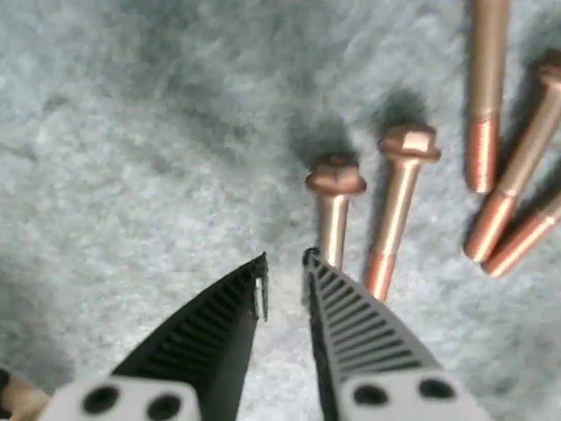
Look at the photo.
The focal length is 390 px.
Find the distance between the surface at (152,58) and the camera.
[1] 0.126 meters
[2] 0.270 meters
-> [1] 0.126 meters
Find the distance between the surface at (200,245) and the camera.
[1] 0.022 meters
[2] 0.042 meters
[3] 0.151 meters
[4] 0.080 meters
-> [3] 0.151 meters
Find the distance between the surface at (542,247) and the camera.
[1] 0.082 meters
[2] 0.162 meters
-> [2] 0.162 meters
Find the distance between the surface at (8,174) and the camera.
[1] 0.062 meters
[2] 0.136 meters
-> [2] 0.136 meters
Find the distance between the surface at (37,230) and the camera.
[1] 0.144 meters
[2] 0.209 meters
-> [1] 0.144 meters
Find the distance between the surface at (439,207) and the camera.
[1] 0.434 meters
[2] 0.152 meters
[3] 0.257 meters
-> [2] 0.152 meters
